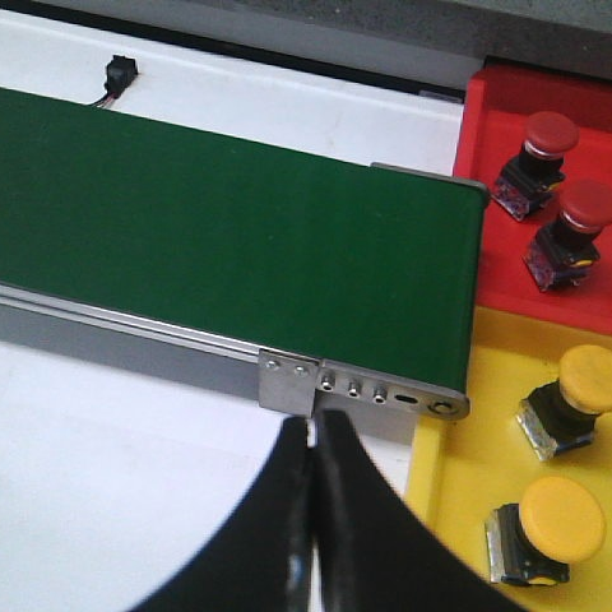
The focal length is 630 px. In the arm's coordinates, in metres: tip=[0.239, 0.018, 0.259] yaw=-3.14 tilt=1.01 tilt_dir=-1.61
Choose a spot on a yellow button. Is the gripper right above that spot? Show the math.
Yellow button: pixel (560, 513)
Spot straight below the gripper: below the image
Offset right in the image: about 0.116 m
Offset up in the image: about 0.047 m
Image right, in the arm's axes = (cos(yaw), sin(yaw)) = (cos(-3.14), sin(-3.14)) = (-1.000, -0.002)
Image up, in the arm's axes = (-sin(yaw), cos(yaw)) = (0.002, -1.000)
Move = offset right * image right + offset up * image up = 0.116 * (-1.000, -0.002) + 0.047 * (0.002, -1.000) = (-0.116, -0.047) m
New position = tip + move = (0.239, 0.018) + (-0.116, -0.047) = (0.123, -0.029) m
Length of the move = sqrt((-0.116)^2 + (-0.047)^2) = 0.125 m
Lined up (within 0.02 m)? 0.125 >= 0.02, so no
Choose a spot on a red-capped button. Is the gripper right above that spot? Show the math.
Red-capped button: pixel (551, 133)
Spot straight below the gripper: below the image
Offset right in the image: about 0.167 m
Offset up in the image: about 0.298 m
Image right, in the arm's axes = (cos(yaw), sin(yaw)) = (cos(-3.14), sin(-3.14)) = (-1.000, -0.002)
Image up, in the arm's axes = (-sin(yaw), cos(yaw)) = (0.002, -1.000)
Move = offset right * image right + offset up * image up = 0.167 * (-1.000, -0.002) + 0.298 * (0.002, -1.000) = (-0.166, -0.298) m
New position = tip + move = (0.239, 0.018) + (-0.166, -0.298) = (0.073, -0.280) m
Length of the move = sqrt((-0.166)^2 + (-0.298)^2) = 0.341 m
Lined up (within 0.02 m)? 0.341 >= 0.02, so no
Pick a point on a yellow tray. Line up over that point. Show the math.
Yellow tray: pixel (474, 464)
Spot straight below the gripper: below the image
Offset right in the image: about 0.104 m
Offset up in the image: about 0.099 m
Image right, in the arm's axes = (cos(yaw), sin(yaw)) = (cos(-3.14), sin(-3.14)) = (-1.000, -0.002)
Image up, in the arm's axes = (-sin(yaw), cos(yaw)) = (0.002, -1.000)
Move = offset right * image right + offset up * image up = 0.104 * (-1.000, -0.002) + 0.099 * (0.002, -1.000) = (-0.104, -0.099) m
New position = tip + move = (0.239, 0.018) + (-0.104, -0.099) = (0.135, -0.081) m
Length of the move = sqrt((-0.104)^2 + (-0.099)^2) = 0.144 m
Lined up to begin with (within 0.02 m)? 0.144 >= 0.02, so no
